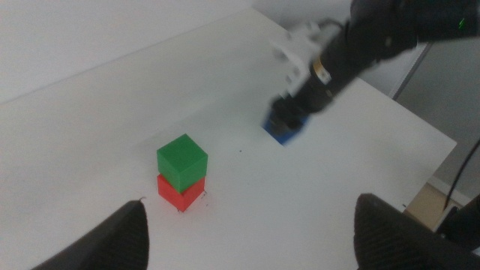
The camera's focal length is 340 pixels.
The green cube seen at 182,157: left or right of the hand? left
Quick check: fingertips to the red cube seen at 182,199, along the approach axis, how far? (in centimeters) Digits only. 31.6
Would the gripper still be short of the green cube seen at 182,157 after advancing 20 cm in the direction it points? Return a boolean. True
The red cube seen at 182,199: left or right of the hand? left
